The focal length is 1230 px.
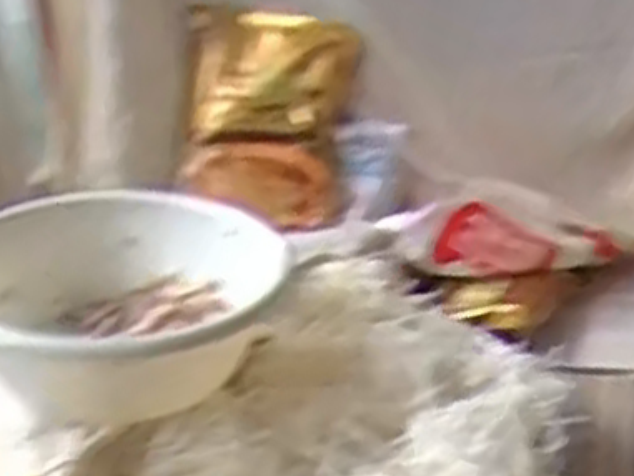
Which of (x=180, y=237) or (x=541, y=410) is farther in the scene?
(x=180, y=237)

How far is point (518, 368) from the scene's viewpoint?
95.2cm

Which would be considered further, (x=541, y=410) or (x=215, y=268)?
(x=215, y=268)

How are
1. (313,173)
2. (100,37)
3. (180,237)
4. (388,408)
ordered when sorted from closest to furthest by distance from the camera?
1. (388,408)
2. (180,237)
3. (313,173)
4. (100,37)

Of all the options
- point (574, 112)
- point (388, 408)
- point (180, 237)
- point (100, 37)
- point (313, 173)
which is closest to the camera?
point (388, 408)

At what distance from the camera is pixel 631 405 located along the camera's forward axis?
1069mm

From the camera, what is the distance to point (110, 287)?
1.03 m

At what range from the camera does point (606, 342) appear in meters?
1.10

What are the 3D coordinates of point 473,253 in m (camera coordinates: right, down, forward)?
(0.144, 0.015, 1.143)

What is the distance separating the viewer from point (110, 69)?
1.32 m

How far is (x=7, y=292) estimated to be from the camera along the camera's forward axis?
3.263ft

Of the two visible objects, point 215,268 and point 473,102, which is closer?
point 215,268

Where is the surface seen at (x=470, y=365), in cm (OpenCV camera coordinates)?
(11.9, 9.9, 96.2)

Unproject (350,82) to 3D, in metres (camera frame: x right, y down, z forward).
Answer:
(0.034, -0.162, 1.284)

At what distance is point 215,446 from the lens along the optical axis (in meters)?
0.86

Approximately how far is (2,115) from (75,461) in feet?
1.77

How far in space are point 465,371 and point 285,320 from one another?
0.16 m

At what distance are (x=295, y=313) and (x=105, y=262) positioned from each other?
0.540 feet

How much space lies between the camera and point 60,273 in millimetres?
1004

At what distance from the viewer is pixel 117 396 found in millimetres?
899

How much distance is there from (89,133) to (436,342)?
549 millimetres

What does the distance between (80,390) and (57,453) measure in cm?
9.8

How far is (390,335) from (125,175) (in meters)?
0.50
